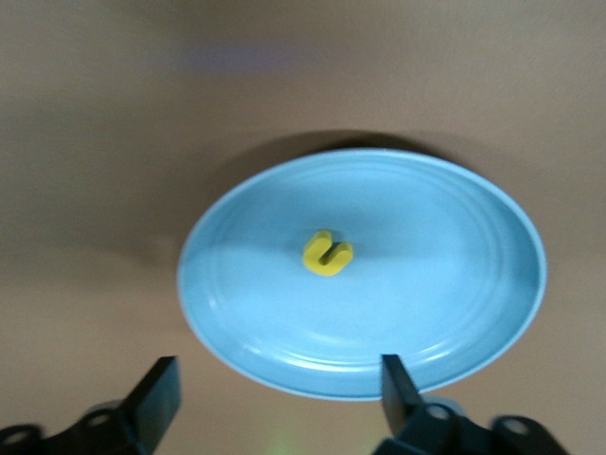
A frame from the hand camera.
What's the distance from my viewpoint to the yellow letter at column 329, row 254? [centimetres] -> About 20.6 cm.
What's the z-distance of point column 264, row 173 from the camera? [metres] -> I'd estimate 0.162 m.
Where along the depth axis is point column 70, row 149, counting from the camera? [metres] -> 0.186 m or so.
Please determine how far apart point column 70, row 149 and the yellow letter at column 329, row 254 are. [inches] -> About 5.7 in, straight-line.
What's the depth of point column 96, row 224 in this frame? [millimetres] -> It's about 214 mm away.
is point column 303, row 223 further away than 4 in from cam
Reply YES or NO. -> YES
